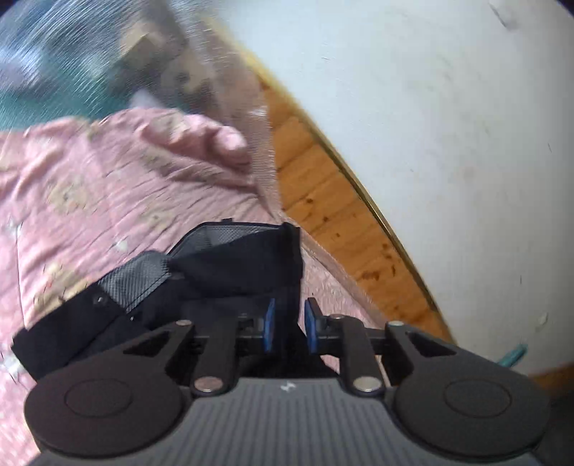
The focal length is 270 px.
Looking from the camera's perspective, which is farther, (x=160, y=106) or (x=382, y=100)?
(x=382, y=100)

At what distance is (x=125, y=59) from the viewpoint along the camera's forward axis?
0.346m

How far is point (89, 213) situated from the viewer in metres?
0.238

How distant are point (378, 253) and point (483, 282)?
0.462 metres

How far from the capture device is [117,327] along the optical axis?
7.22 inches

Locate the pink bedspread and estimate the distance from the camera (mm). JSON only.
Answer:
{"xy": [107, 186], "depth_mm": 280}

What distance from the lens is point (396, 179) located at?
2.135 feet

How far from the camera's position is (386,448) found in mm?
37

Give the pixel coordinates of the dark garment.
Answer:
[229,258]

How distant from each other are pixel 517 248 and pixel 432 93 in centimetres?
63.6

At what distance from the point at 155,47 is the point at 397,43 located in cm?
55.8

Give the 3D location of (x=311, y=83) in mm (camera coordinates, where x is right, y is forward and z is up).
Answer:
(54, 561, 383)

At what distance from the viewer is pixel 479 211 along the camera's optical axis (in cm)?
66.0

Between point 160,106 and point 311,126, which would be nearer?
point 160,106

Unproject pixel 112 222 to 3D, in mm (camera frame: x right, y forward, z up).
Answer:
(-207, 263, 23)

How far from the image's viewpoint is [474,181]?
622mm

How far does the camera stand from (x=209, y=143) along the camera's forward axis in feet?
1.601

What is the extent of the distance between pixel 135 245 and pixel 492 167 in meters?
0.872

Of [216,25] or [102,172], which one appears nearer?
[102,172]
